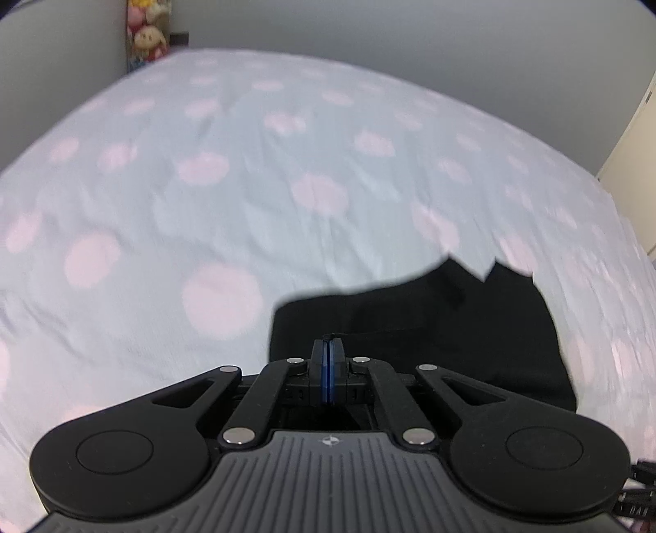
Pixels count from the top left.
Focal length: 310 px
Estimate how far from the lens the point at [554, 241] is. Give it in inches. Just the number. 17.6
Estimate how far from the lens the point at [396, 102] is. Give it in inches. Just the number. 25.6
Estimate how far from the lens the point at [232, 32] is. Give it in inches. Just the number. 50.7
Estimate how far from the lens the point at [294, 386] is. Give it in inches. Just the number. 3.8
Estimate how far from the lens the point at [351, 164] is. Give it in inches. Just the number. 16.3
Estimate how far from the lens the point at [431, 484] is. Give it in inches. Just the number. 1.7
